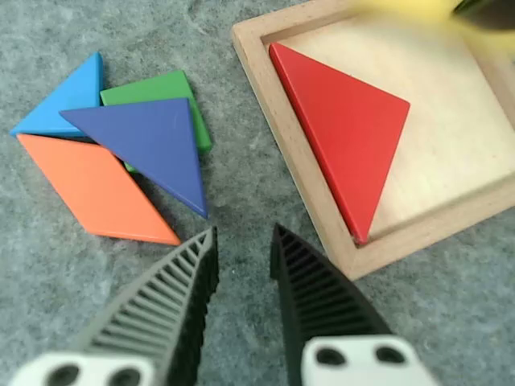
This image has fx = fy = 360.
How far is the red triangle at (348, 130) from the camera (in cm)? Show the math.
Real size ≈ 4.6 cm
Edges: (311, 147), (409, 103)
Size in pixels = √((409 - 311)² + (147 - 103)²) = 107 px
Distance = focal length · real size / size in pixels = 360 · 4.6 / 107 = 15.5 cm
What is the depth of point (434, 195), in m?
0.152
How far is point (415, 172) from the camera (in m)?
0.154
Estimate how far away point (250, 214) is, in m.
0.143
